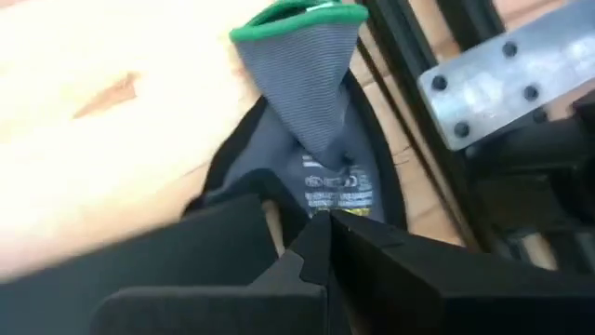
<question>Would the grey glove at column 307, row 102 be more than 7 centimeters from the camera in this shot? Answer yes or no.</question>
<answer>Yes</answer>
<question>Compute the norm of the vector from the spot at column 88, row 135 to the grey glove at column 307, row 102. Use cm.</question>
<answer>Best guess: 12.3 centimeters.</answer>
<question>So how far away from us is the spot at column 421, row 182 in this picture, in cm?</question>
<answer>Roughly 19.9 centimeters.</answer>
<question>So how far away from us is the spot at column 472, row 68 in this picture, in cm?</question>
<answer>The spot at column 472, row 68 sits about 18.1 centimeters away.</answer>
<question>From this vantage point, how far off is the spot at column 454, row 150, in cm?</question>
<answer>The spot at column 454, row 150 sits about 17.8 centimeters away.</answer>
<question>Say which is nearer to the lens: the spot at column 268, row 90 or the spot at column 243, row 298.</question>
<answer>The spot at column 243, row 298 is nearer the lens.</answer>
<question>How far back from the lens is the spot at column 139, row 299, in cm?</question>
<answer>I'd estimate 3.5 centimeters.</answer>
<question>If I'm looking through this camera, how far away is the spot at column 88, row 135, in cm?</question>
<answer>It's about 16.8 centimeters away.</answer>
